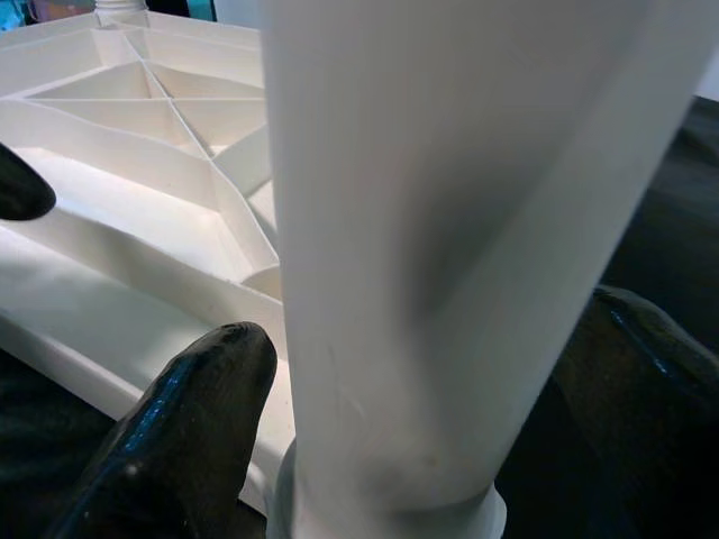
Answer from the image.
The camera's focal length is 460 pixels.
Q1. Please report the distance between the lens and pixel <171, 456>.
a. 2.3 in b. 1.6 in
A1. a.

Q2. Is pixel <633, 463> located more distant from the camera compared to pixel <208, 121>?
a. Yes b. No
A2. b.

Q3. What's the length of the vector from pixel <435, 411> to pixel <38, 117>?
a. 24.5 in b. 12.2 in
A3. b.

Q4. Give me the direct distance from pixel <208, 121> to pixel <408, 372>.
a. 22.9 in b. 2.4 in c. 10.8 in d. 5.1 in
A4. c.

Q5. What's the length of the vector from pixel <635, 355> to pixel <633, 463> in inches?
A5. 0.7 in

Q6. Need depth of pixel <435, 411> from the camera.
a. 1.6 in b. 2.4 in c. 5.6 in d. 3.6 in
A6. b.

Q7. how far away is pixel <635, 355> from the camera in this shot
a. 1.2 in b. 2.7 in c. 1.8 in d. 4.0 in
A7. b.

